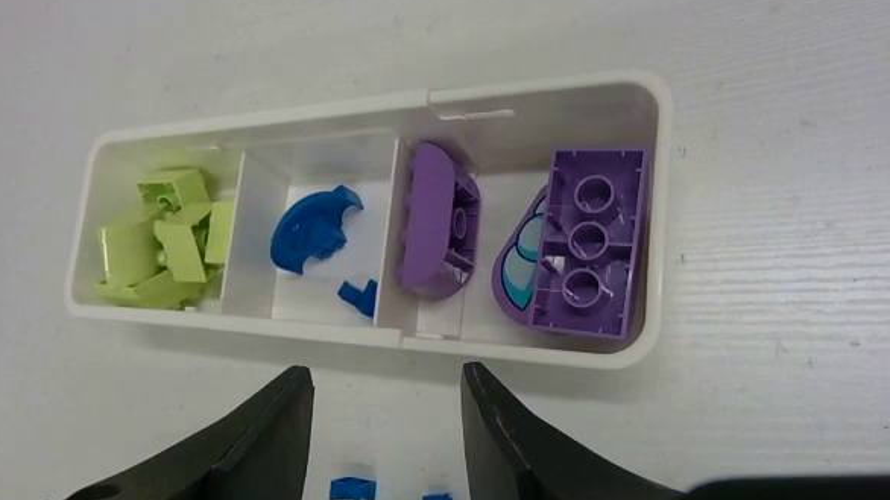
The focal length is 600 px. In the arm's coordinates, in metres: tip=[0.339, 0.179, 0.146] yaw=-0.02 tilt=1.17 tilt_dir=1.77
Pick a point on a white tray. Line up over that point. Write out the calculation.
White tray: at (268, 158)
Going straight down, the gripper lands at: (528, 404)
Gap right in the image ~ -0.113 m
Gap up in the image ~ 0.124 m
Image right, in the arm's axes = (cos(yaw), sin(yaw)) = (cos(-0.02), sin(-0.02)) = (1.000, -0.020)
Image up, in the arm's axes = (-sin(yaw), cos(yaw)) = (0.020, 1.000)
Move = gap right * image right + gap up * image up = -0.113 * (1.000, -0.020) + 0.124 * (0.020, 1.000) = (-0.111, 0.126) m
New position = tip + move = (0.339, 0.179) + (-0.111, 0.126) = (0.228, 0.305) m
Distance to move = sqrt((-0.111)**2 + 0.126**2) = 0.168 m
Lined up to begin with (within 0.02 m)? 0.168 >= 0.02, so no
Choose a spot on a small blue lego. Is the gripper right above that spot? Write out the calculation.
Small blue lego: at (345, 488)
Going straight down, the gripper lands at: (528, 404)
Gap right in the image ~ -0.083 m
Gap up in the image ~ -0.036 m
Image right, in the arm's axes = (cos(yaw), sin(yaw)) = (cos(-0.02), sin(-0.02)) = (1.000, -0.020)
Image up, in the arm's axes = (-sin(yaw), cos(yaw)) = (0.020, 1.000)
Move = gap right * image right + gap up * image up = -0.083 * (1.000, -0.020) + (-0.036) * (0.020, 1.000) = (-0.084, -0.034) m
New position = tip + move = (0.339, 0.179) + (-0.084, -0.034) = (0.255, 0.145) m
Distance to move = sqrt((-0.084)**2 + (-0.034)**2) = 0.091 m
Lined up (within 0.02 m)? 0.091 >= 0.02, so no
